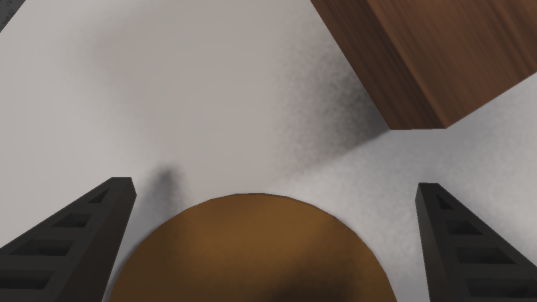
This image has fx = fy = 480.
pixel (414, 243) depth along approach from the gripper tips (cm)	0.8
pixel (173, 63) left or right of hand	left
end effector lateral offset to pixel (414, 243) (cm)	right: 3.8
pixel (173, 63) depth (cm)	13.7
